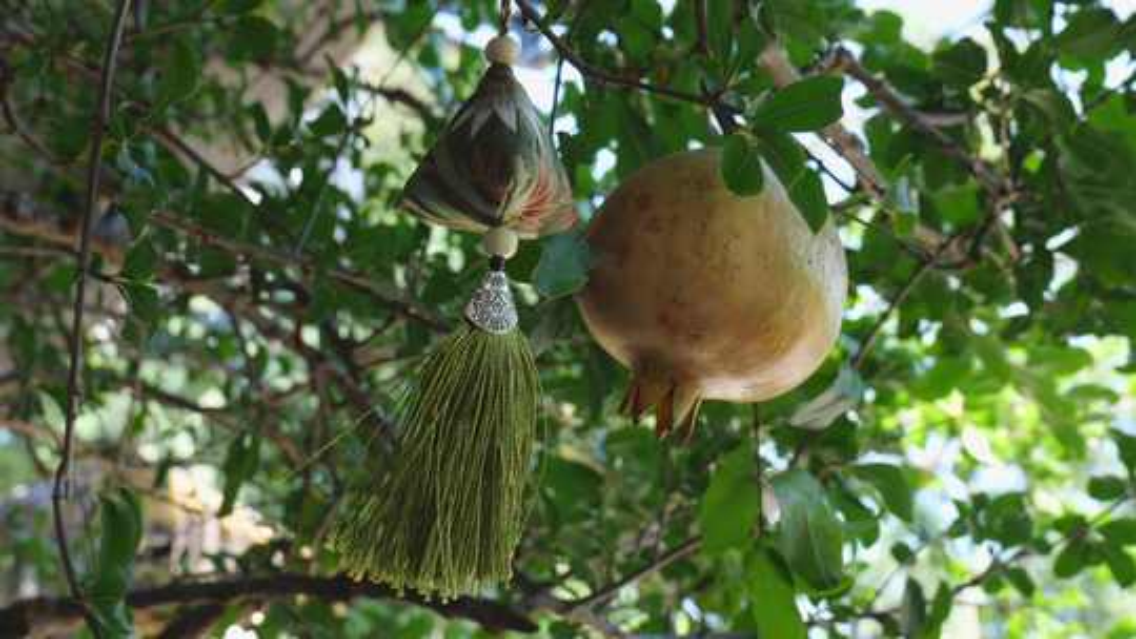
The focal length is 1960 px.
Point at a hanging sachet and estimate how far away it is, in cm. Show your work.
Position in the image: (472, 368)
Edges: (430, 591), (514, 45)
Size in pixels = sqrt((514 - 430)^2 + (591 - 45)^2) = 552 px
Actual size ≈ 17.1 cm
Depth = focal length * actual size / size in pixels = 1960 * 17.1 / 552 = 60.7 cm
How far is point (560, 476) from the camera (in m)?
0.900
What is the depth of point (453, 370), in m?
0.613
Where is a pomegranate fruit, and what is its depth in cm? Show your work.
Position in the image: (710, 289)
Edges: (600, 211), (819, 364)
Size in pixels = sqrt((819 - 600)^2 + (364 - 211)^2) = 267 px
Actual size ≈ 8.2 cm
Depth = focal length * actual size / size in pixels = 1960 * 8.2 / 267 = 60.2 cm
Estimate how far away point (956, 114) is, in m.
0.836
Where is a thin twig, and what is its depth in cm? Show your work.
Position in the image: (638, 574)
Edges: (566, 608), (701, 541)
Size in pixels = sqrt((701 - 566)^2 + (608 - 541)^2) = 151 px
Actual size ≈ 6.3 cm
Depth = focal length * actual size / size in pixels = 1960 * 6.3 / 151 = 81.8 cm
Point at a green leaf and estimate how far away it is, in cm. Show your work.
Position in the image: (808, 530)
Edges: (789, 471), (825, 589)
Size in pixels = sqrt((825 - 789)^2 + (589 - 471)^2) = 123 px
Actual size ≈ 4.3 cm
Depth = focal length * actual size / size in pixels = 1960 * 4.3 / 123 = 68.5 cm
